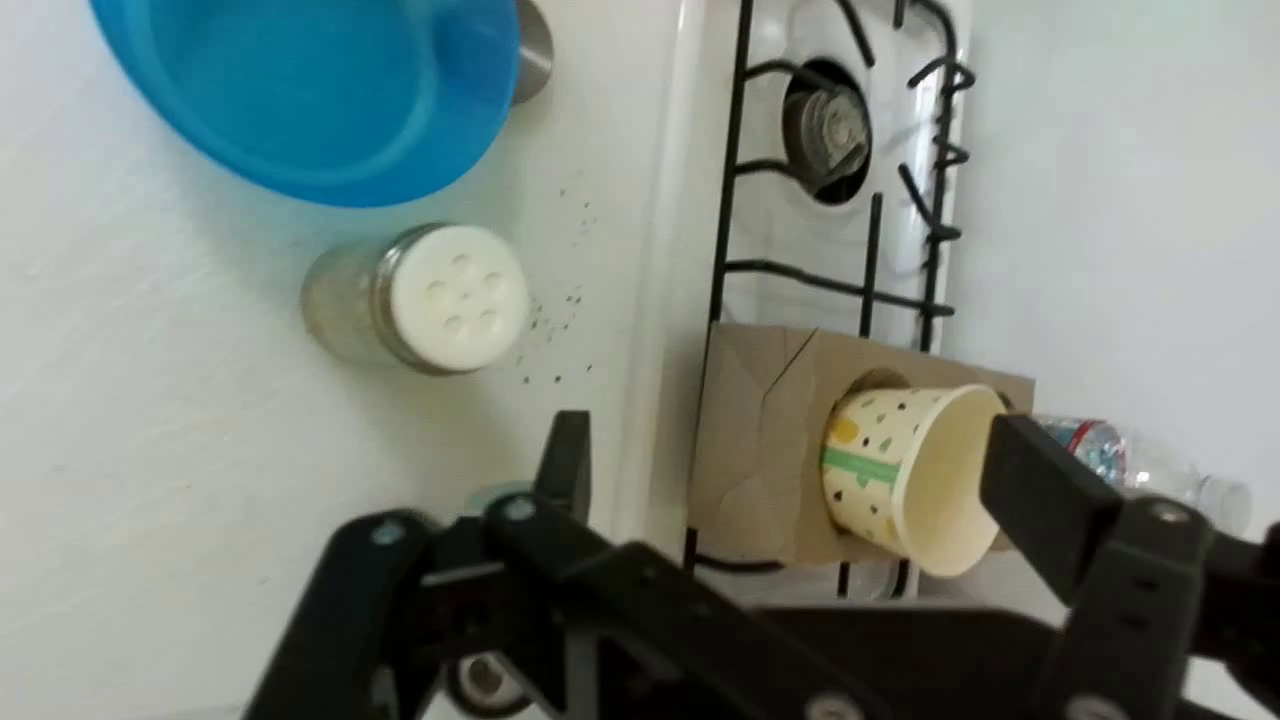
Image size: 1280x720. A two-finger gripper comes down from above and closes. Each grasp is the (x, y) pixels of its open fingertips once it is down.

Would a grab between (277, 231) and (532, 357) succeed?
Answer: Yes

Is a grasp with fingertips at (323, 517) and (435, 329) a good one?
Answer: No

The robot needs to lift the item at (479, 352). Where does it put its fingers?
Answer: [[415, 198], [427, 405]]

